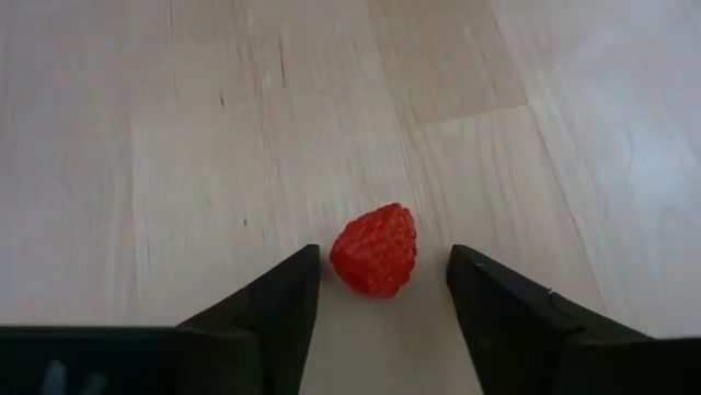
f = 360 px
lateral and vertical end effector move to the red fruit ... left 5 millimeters; up 11 millimeters
